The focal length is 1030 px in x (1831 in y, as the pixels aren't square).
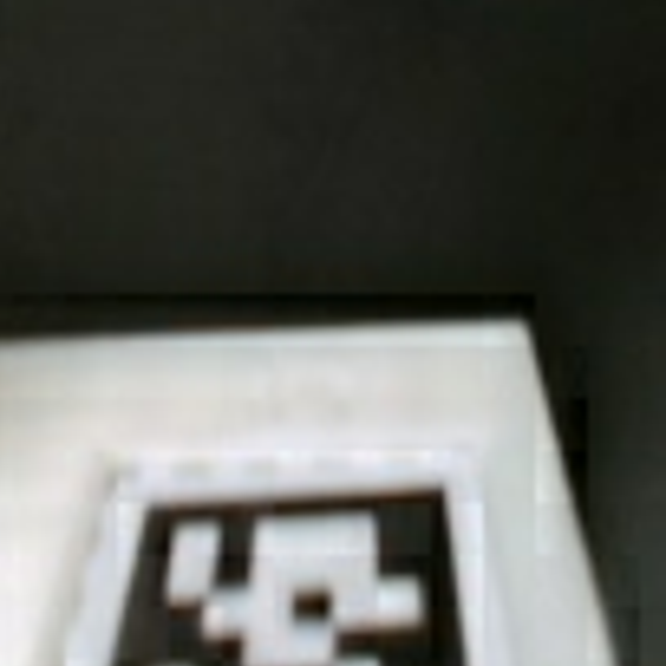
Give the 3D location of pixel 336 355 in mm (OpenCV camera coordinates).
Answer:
(0, 1, 85)

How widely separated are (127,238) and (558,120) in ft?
0.121

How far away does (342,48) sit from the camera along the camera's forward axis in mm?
85

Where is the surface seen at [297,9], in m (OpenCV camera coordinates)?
(-0.003, -0.015, 0.085)

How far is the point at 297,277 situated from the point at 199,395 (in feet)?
0.040

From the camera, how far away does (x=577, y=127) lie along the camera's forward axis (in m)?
0.086

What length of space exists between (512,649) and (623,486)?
1.38 inches

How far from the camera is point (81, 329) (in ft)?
0.296

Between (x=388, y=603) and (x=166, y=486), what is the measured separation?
0.018 metres

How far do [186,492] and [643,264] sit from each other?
0.137ft

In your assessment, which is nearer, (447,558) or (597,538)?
(447,558)

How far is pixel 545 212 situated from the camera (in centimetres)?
8.8

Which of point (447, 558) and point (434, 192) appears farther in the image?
point (434, 192)

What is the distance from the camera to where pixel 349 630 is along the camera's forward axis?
0.206ft

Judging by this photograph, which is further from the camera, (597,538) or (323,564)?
(597,538)

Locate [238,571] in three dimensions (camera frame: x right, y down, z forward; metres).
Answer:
(-0.006, 0.009, 0.067)

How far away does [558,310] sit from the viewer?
8.9 centimetres

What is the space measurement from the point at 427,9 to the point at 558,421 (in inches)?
0.95

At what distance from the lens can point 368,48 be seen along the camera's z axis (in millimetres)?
85

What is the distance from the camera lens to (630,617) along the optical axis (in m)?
0.095

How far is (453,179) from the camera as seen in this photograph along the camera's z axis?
8.7cm
